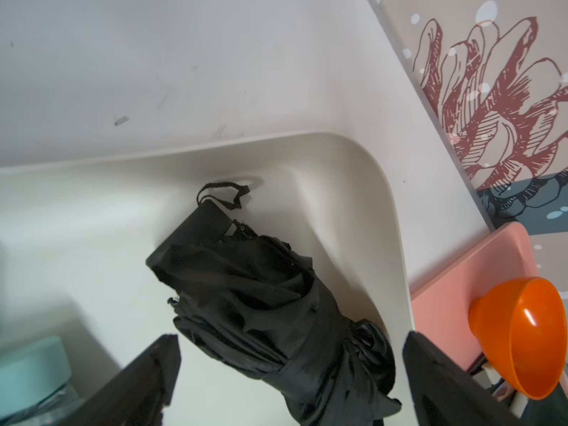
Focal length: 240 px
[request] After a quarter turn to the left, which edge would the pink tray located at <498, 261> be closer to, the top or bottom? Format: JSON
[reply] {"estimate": "top"}
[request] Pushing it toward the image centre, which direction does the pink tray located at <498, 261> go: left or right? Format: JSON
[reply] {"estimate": "left"}
